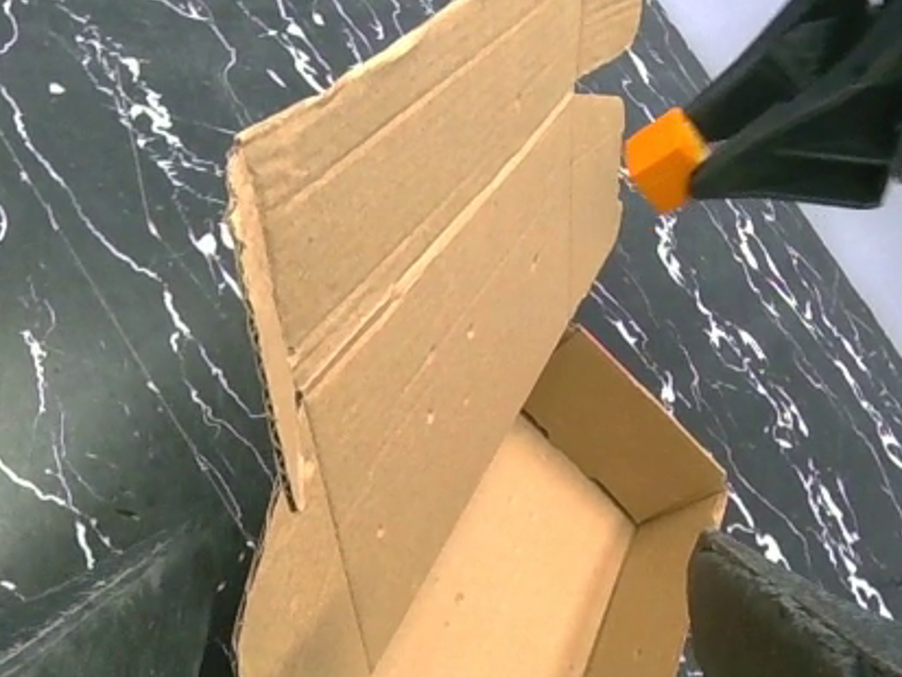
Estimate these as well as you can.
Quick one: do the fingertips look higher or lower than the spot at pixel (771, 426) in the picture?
The fingertips are lower in the picture.
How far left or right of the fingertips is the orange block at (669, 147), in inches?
Maybe 3.6 inches right.
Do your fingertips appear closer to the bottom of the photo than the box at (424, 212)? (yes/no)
Yes.
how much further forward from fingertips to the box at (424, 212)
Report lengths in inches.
Around 3.1 inches to go.
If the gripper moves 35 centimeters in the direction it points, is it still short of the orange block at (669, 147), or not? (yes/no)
no
